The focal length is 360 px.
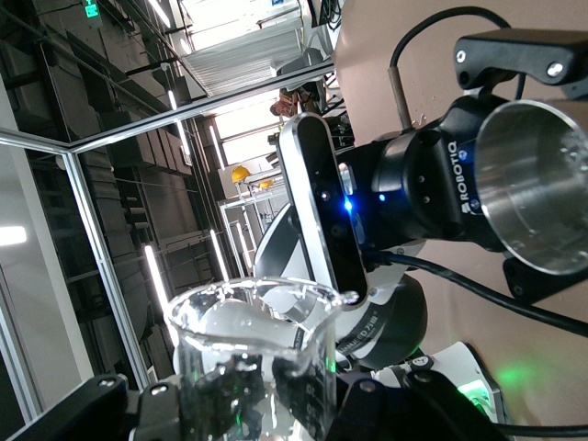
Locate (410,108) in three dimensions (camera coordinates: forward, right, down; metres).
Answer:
(0.801, 0.258, -0.256)

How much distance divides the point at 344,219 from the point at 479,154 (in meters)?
0.116

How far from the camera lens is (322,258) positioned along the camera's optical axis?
0.241m

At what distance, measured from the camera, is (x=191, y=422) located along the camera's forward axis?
0.090 m

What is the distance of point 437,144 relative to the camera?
0.228 meters

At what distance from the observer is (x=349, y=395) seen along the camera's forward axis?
10.6cm

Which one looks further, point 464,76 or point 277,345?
point 464,76

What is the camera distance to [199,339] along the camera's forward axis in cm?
10.1

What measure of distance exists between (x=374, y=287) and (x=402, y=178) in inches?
3.89

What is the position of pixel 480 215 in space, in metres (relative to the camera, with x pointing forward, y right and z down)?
(0.208, 0.109, -0.004)

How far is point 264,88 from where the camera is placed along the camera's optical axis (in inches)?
55.82

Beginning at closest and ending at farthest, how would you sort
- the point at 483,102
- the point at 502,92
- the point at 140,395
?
1. the point at 140,395
2. the point at 483,102
3. the point at 502,92

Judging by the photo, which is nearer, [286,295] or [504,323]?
[286,295]

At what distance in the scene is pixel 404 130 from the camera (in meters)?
0.270

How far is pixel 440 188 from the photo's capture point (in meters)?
0.230

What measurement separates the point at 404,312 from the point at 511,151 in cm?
24.6

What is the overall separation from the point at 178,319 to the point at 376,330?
25.6 centimetres
